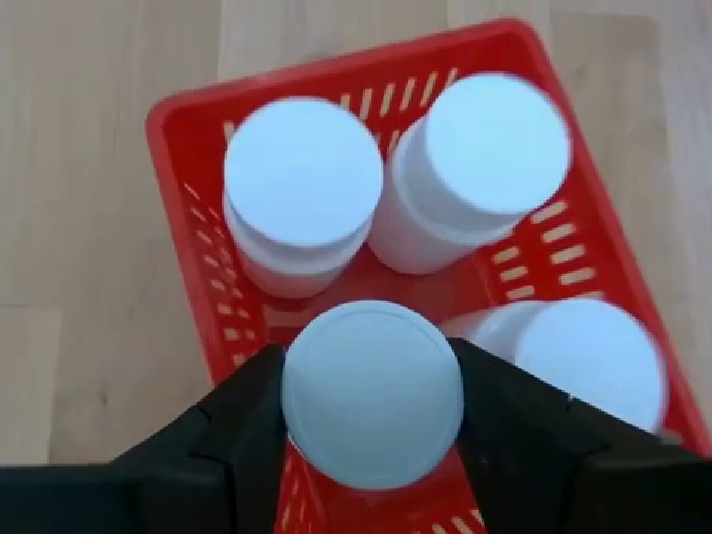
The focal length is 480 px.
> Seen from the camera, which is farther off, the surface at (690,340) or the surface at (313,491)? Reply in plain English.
It's the surface at (690,340).
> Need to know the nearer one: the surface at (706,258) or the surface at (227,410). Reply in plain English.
The surface at (227,410).
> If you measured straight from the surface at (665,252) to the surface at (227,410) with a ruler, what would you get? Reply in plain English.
~7.4 inches
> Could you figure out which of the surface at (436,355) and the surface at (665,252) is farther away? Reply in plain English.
The surface at (665,252), it's more distant.
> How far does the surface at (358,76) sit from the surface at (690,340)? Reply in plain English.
Roughly 6.2 inches in a straight line.
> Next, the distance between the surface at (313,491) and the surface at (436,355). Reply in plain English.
approx 3.5 inches
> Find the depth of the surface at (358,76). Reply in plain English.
Around 5.2 inches.
